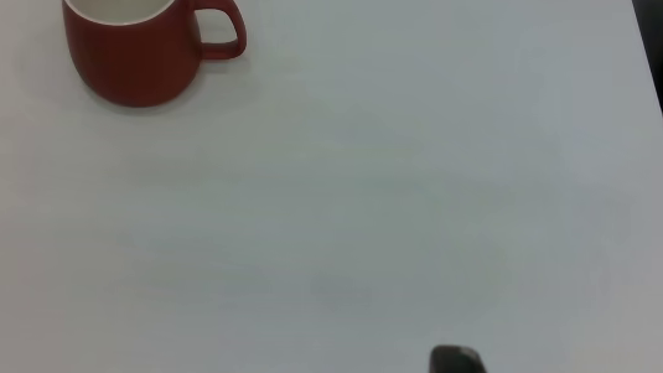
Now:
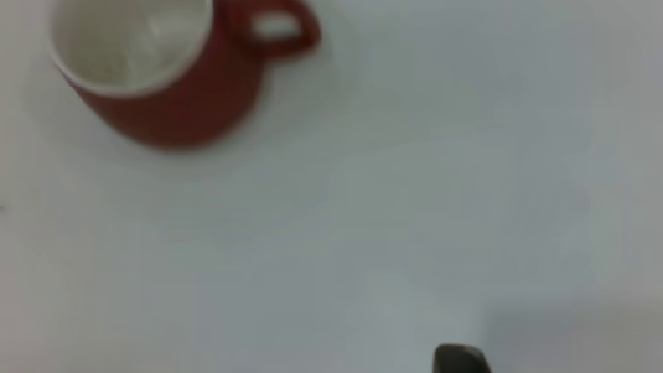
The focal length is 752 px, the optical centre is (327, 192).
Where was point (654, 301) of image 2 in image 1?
[433, 236]
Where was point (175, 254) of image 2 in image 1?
[102, 173]
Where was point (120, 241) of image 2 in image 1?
[61, 160]
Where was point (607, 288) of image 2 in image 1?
[404, 225]
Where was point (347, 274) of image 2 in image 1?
[228, 199]
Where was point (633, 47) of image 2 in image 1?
[437, 95]
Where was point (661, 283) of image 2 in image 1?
[439, 226]
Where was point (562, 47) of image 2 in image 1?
[392, 89]
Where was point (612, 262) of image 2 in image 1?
[409, 210]
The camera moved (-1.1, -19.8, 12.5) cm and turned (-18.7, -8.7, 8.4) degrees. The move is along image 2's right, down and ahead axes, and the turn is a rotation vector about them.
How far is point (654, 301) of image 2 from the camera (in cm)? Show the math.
In image 1: (433, 236)
Lens distortion: small
Corrected for the turn = (433, 236) rotated by (18.7, 8.7, -8.4) degrees = (547, -43)
Disparity in y = -43 - 301 = -344 px
Pixels from centre = -43 - 192 = -235 px
Depth = (focal length · move down - pixels from centre · move ahead) / disparity = (752 · (-19.8) - (-235) · 12.5) / (-344) = (-14889.6 - (-2937.5)) / (-344) = -11952.1 / (-344) = 34.7 cm
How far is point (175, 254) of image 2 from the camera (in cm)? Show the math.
In image 1: (102, 173)
Lens distortion: small
Corrected for the turn = (102, 173) rotated by (18.7, 8.7, -8.4) degrees = (195, -52)
Disparity in y = -52 - 254 = -306 px
Pixels from centre = -52 - 192 = -244 px
Depth = (focal length · move down - pixels from centre · move ahead) / disparity = (752 · (-19.8) - (-244) · 12.5) / (-306) = (-14889.6 - (-3050)) / (-306) = -11839.6 / (-306) = 38.7 cm
